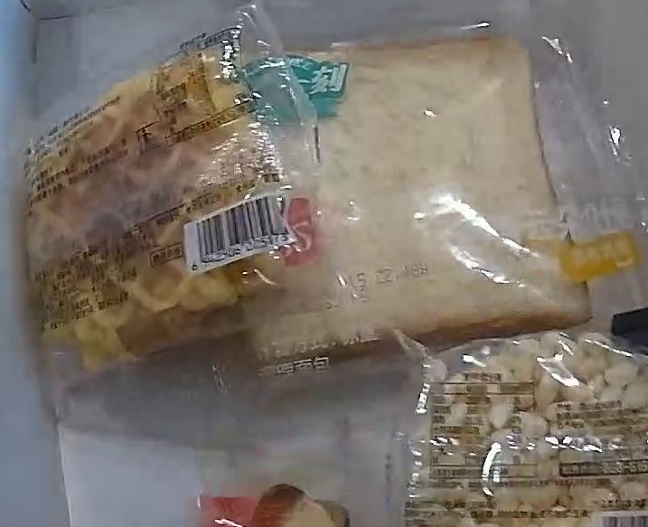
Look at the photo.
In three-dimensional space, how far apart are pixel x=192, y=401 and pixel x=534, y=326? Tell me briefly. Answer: 4.4 inches
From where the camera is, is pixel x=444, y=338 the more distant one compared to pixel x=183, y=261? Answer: yep
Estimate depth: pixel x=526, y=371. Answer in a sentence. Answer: The depth is 6.1 inches.
